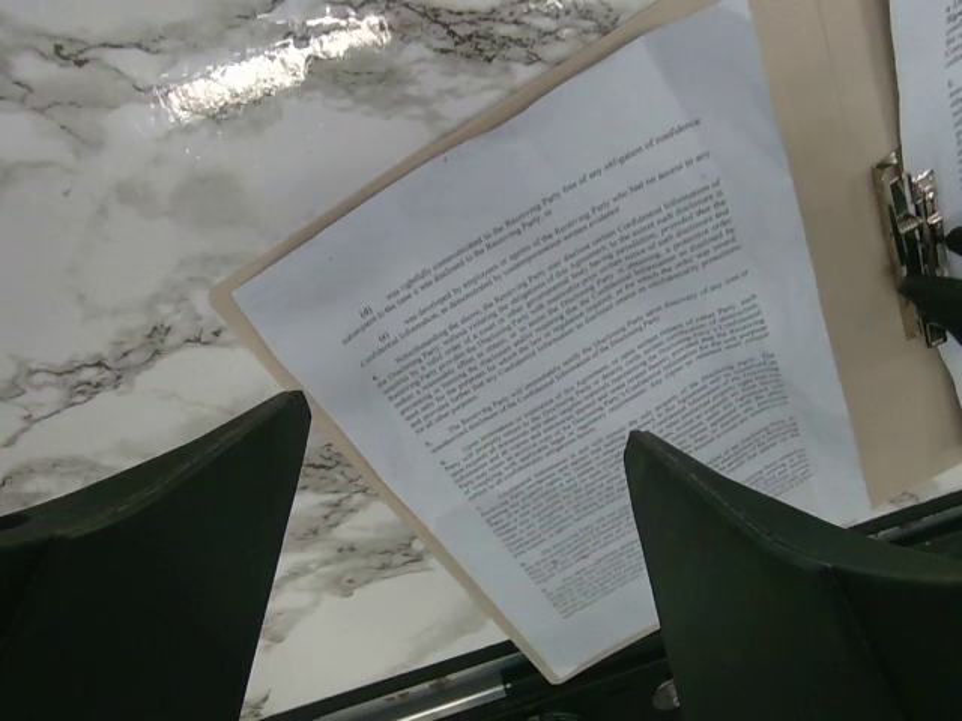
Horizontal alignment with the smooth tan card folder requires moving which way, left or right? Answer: right
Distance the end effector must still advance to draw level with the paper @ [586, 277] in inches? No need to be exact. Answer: 4
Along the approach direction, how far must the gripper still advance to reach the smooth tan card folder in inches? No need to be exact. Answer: 6
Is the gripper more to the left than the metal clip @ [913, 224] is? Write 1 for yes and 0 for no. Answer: 1
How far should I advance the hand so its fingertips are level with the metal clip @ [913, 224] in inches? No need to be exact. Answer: 5
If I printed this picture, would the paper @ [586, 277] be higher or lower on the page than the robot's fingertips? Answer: higher
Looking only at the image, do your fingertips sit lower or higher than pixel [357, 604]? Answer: higher
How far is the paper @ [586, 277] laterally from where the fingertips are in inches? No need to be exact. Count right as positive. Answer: 2
